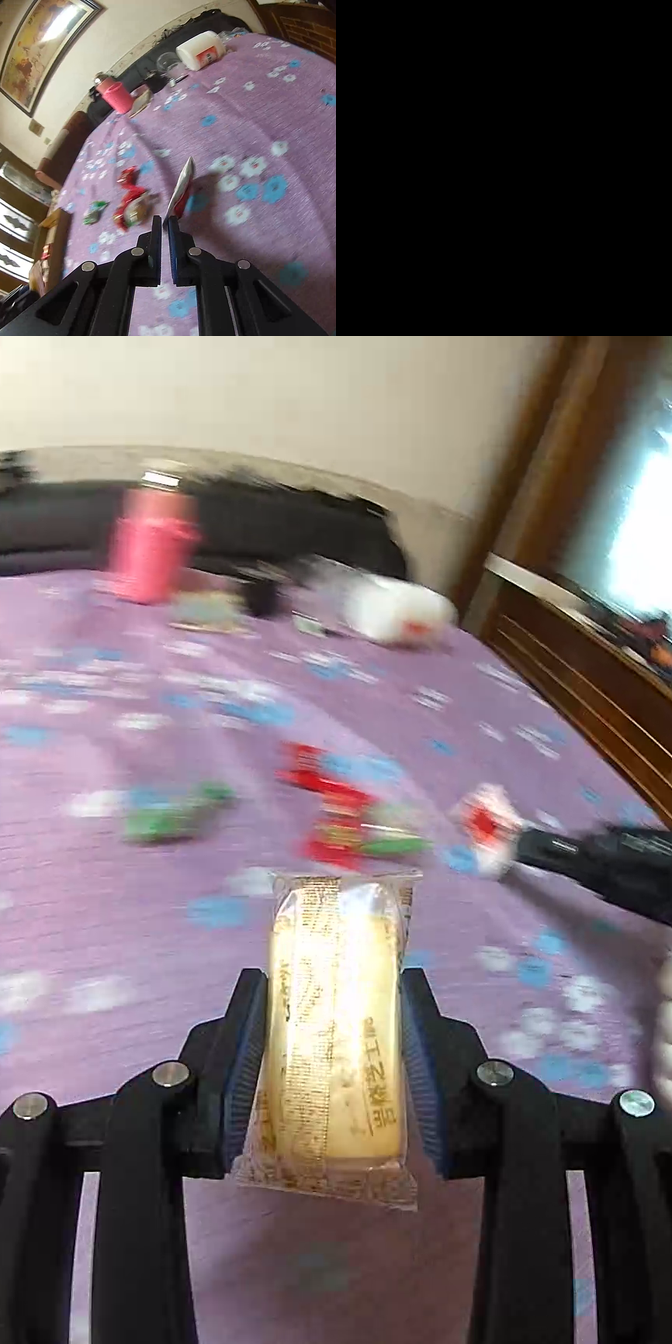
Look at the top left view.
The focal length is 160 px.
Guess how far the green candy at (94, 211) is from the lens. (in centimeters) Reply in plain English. Maybe 26.2 cm.
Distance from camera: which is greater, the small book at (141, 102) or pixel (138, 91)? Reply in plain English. Pixel (138, 91) is the more distant one.
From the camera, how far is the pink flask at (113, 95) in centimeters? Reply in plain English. I'd estimate 48.8 cm.
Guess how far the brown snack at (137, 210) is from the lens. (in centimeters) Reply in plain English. That's 18.0 cm.
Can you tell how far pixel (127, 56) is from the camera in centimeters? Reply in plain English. Maybe 129.3 cm.
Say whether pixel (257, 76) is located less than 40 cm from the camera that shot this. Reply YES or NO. YES
